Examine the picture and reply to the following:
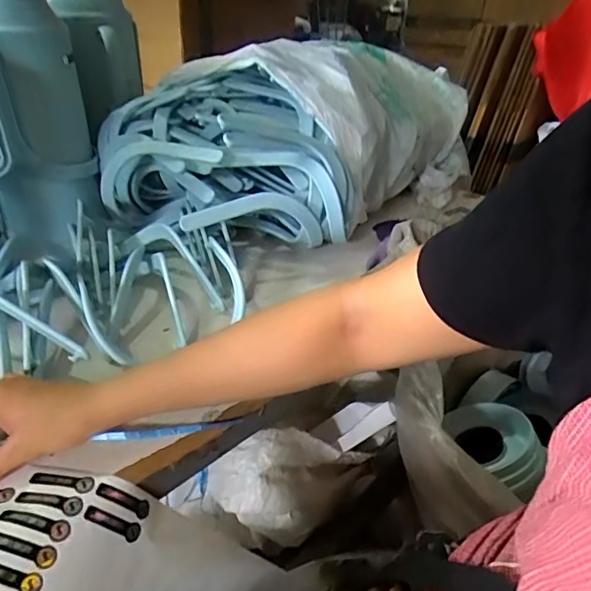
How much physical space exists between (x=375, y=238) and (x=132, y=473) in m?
0.515

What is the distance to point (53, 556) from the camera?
373 millimetres

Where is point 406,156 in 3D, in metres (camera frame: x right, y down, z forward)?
(0.176, -0.221, 0.796)

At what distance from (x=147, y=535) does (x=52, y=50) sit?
0.641 meters

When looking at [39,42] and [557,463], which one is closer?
[557,463]

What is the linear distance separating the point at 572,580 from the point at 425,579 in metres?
0.193

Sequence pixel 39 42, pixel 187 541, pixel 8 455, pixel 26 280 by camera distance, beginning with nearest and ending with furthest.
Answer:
1. pixel 8 455
2. pixel 187 541
3. pixel 26 280
4. pixel 39 42

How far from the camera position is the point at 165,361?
17.17 inches

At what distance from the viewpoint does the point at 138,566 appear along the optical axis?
1.383 feet

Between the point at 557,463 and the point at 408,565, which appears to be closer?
the point at 557,463

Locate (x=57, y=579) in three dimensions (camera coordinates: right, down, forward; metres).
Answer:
(-0.177, 0.211, 0.371)

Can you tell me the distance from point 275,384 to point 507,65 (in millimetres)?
1441

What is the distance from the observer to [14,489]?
0.406m

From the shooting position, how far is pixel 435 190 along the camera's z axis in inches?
34.73

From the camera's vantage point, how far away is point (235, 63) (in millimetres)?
755

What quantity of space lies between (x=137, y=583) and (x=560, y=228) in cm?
42.1

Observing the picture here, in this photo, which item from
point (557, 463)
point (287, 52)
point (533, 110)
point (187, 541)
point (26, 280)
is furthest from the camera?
point (533, 110)

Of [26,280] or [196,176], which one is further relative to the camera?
[196,176]

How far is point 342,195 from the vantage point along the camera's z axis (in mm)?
708

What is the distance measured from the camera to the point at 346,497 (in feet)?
2.910

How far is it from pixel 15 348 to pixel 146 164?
310 mm

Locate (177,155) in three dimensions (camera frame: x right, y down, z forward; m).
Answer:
(-0.160, -0.190, 0.678)

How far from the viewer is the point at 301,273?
0.708m
